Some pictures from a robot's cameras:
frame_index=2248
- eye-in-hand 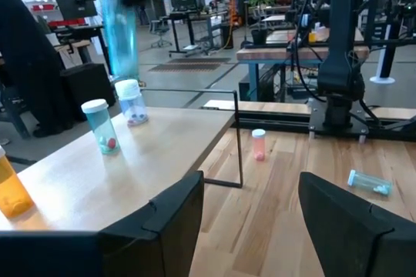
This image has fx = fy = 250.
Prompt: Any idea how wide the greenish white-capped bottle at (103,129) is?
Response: 0.023 m

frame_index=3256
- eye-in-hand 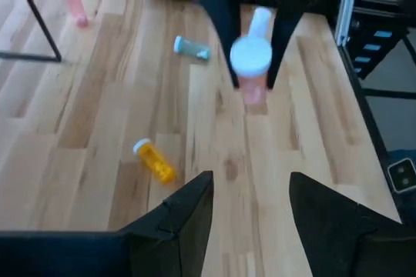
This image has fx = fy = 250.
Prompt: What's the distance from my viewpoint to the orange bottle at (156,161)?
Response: 0.327 m

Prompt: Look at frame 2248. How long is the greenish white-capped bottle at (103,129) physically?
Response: 0.067 m

